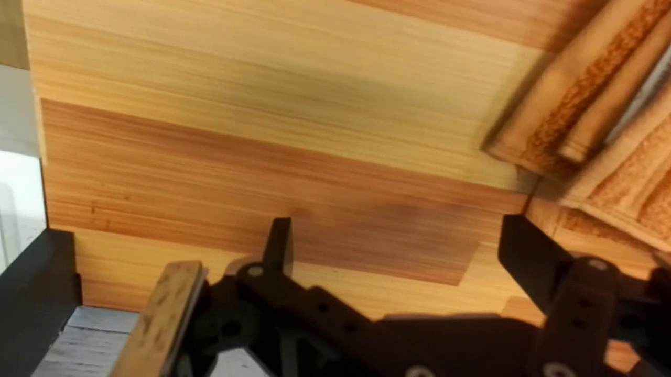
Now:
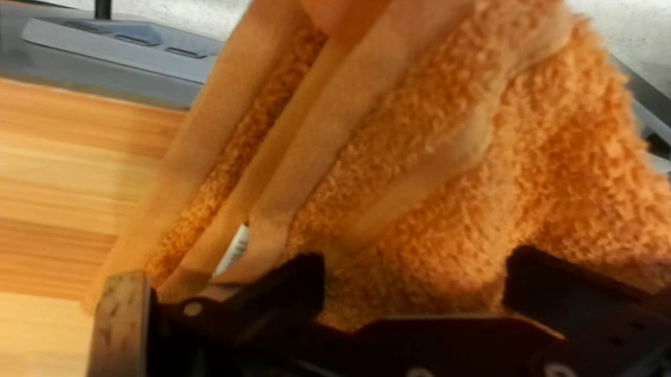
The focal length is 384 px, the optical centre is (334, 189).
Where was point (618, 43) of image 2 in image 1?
out of view
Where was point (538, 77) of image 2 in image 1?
out of view
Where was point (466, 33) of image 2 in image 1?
out of view
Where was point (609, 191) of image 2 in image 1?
out of view
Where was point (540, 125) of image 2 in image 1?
out of view
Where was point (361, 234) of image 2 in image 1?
out of view
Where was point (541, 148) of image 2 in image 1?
out of view
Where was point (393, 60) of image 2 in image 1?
out of view
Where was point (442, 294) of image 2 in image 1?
out of view
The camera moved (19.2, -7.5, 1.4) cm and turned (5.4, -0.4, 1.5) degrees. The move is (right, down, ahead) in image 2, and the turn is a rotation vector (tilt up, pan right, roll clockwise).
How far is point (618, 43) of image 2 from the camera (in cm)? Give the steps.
Same point in image 1: out of view, so can't triangulate
Depth by eye ≈ 71.3 cm
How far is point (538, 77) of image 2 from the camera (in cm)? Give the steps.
Same point in image 1: out of view, so can't triangulate
Depth by eye ≈ 9.5 cm
